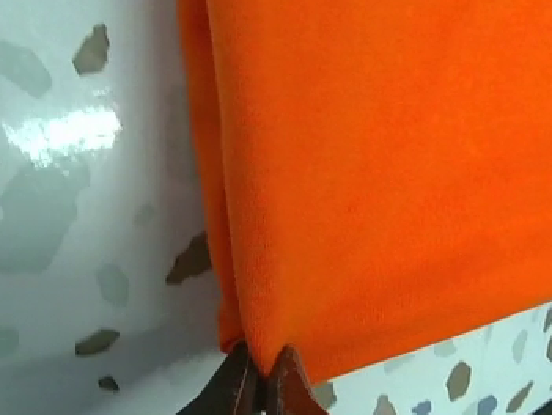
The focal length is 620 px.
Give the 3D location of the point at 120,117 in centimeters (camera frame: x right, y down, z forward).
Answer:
(-3.2, -1.9, 13.0)

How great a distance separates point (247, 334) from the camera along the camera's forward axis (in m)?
0.136

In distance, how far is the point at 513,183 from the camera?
191mm

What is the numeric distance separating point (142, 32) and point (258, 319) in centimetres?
6.6

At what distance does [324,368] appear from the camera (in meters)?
0.158

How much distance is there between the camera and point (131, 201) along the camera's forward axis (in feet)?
0.449

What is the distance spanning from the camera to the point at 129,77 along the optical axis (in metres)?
0.129

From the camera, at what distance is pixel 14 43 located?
115mm

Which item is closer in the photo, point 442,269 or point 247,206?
point 247,206

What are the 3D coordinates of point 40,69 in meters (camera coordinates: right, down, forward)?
(-0.044, -0.026, 0.119)

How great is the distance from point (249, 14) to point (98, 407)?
3.85 inches

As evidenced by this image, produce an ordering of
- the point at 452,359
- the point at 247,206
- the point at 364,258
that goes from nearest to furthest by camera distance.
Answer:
the point at 247,206 < the point at 364,258 < the point at 452,359

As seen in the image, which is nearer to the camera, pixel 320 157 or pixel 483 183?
pixel 320 157

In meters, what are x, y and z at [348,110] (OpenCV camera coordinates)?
(0.018, -0.023, 0.152)

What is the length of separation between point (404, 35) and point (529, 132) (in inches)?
2.43

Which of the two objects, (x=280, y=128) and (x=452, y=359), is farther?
(x=452, y=359)

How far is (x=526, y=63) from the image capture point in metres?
0.186

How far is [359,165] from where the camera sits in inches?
6.14

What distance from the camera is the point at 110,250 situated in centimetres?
13.7

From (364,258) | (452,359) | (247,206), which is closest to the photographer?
(247,206)

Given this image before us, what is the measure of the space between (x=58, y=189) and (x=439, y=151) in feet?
0.331

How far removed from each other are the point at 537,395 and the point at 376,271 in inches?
6.77

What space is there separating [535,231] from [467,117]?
0.052 metres
